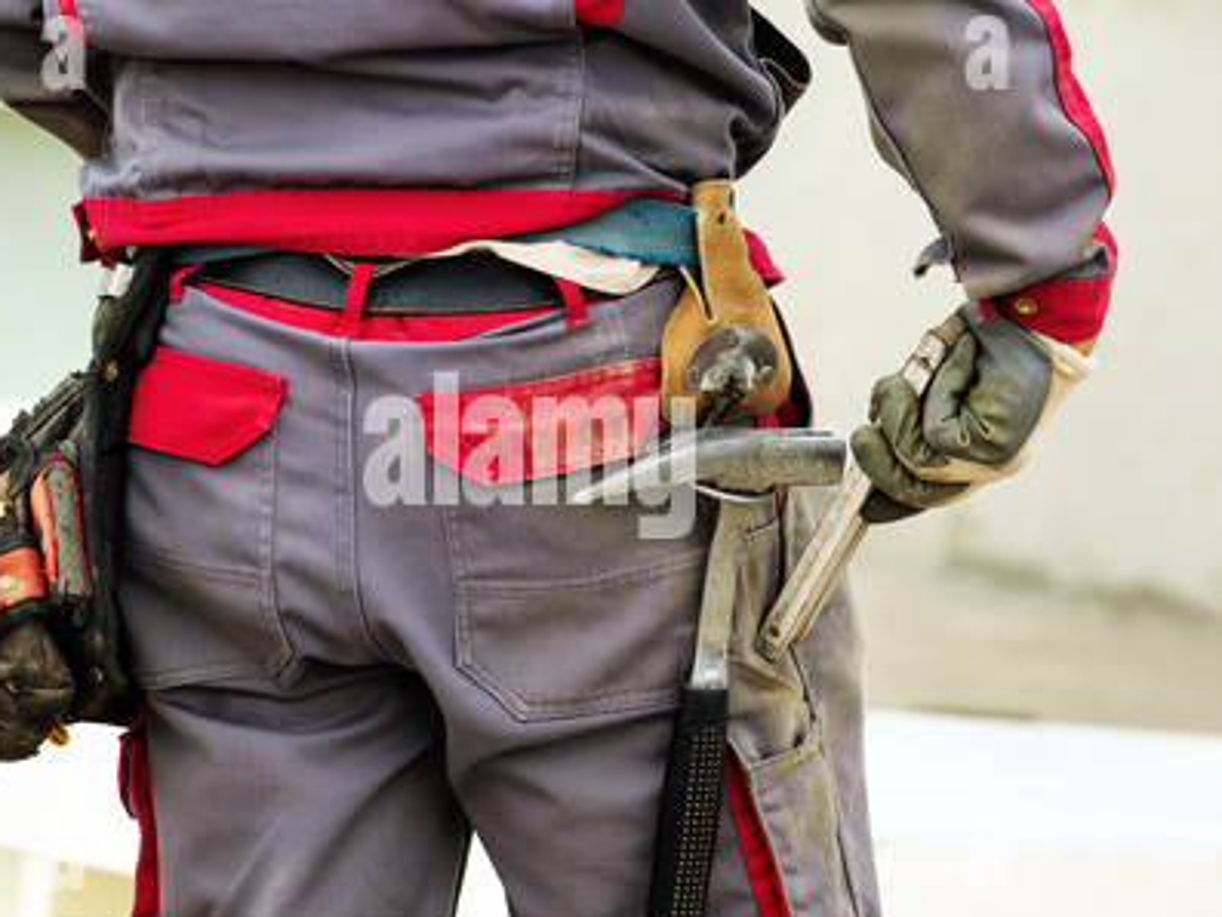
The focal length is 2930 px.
camera-to-blue belt seen at x=601, y=235 distance: 153cm
the gray work trousers camera distance: 154cm
depth of the leather work glove seen at x=964, y=416: 154cm
estimated 3D distance, the black belt seen at x=392, y=284 to the gray work trousers seen at x=447, y=641: 19cm
depth of the black belt seen at x=392, y=284: 154cm
estimated depth of the hammer seen at x=709, y=681: 155cm
